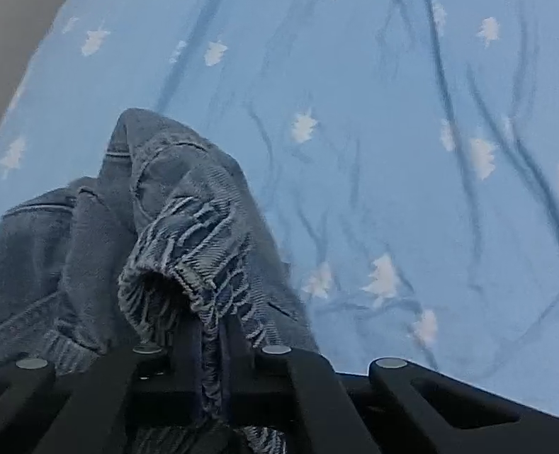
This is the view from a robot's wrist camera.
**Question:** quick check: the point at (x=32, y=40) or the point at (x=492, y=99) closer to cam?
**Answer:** point at (x=492, y=99)

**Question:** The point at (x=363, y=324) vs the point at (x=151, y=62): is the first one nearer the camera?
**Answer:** yes

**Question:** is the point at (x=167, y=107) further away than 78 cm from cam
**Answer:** no

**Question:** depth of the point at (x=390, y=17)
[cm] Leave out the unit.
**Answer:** 45.9

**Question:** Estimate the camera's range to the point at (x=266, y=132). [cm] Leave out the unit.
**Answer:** 44.1

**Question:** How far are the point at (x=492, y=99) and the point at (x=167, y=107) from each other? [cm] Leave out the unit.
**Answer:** 28.8

